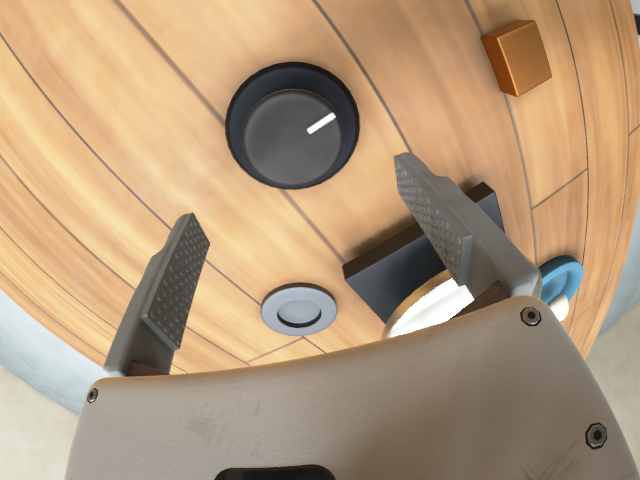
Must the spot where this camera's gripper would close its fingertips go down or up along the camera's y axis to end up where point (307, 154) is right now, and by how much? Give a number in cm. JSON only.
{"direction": "up", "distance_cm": 3.7}

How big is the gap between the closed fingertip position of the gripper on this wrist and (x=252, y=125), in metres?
0.067

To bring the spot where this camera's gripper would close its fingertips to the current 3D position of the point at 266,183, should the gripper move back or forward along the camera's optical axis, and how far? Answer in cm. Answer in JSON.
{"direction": "forward", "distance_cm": 8.2}

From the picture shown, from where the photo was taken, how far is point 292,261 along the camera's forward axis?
0.291m

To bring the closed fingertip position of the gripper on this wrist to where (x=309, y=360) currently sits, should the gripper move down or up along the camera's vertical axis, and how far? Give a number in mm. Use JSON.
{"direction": "down", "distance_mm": 41}

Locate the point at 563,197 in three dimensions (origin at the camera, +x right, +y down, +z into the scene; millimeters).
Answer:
(307, -54, 275)

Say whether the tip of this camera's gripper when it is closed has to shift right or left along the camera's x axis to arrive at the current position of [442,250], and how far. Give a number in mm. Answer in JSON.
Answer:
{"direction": "right", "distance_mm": 57}

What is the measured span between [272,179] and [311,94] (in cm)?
6.3

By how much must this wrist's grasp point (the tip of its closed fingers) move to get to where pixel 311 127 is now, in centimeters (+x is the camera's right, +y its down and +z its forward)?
(0.7, -5.1, 2.9)

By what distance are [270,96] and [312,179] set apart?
0.064m

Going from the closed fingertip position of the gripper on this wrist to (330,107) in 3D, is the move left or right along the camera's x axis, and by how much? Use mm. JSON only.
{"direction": "right", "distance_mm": 19}

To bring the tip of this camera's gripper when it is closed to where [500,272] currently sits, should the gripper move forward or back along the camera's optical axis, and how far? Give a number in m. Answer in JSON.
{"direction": "back", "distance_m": 0.079}

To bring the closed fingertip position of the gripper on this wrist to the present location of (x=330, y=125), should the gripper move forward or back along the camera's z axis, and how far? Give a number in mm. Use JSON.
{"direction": "forward", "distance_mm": 32}

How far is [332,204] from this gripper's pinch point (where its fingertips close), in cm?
11.6

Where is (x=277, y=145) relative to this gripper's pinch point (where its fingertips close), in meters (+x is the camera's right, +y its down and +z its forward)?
(-0.015, -0.042, 0.037)

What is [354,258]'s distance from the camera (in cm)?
27.6

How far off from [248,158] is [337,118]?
0.064 metres

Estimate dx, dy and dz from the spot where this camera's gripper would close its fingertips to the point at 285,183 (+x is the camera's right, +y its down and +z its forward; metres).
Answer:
(-0.011, -0.020, 0.054)

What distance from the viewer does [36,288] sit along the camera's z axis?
0.928 feet

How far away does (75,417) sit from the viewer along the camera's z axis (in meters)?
2.754
